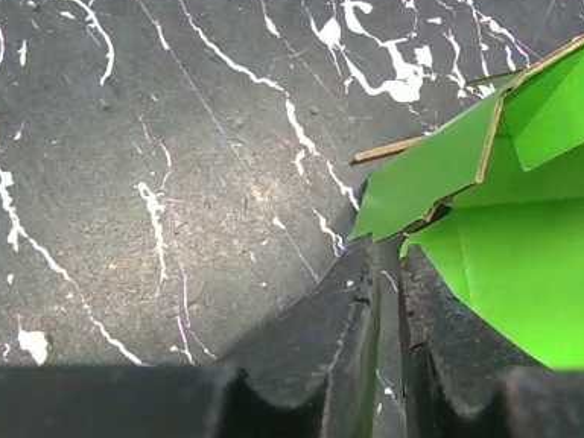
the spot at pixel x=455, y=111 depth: 0.220 m.
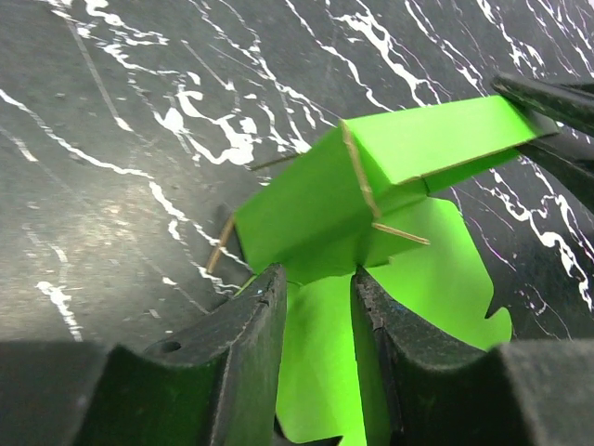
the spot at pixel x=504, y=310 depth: 0.248 m.
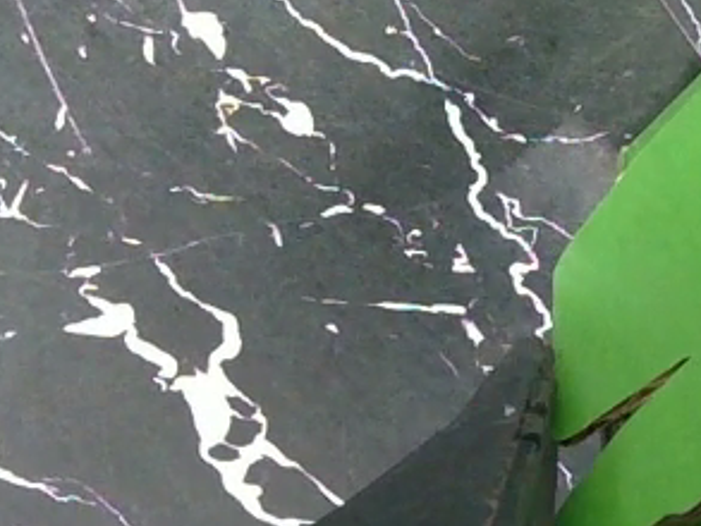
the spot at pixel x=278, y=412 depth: 0.224 m.
